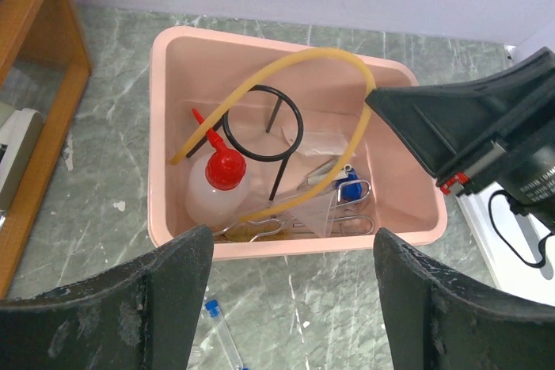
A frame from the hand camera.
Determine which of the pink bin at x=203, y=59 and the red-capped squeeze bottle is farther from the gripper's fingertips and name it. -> the pink bin
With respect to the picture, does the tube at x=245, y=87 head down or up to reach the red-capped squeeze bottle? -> down
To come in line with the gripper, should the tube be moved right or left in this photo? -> right
